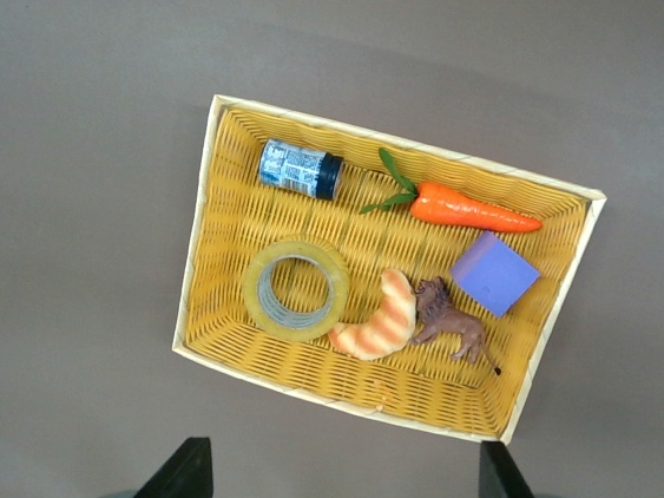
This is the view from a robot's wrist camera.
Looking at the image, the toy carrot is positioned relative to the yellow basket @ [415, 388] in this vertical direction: up.
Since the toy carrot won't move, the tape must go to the right in the image to meet it.
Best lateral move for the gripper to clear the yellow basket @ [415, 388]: left.
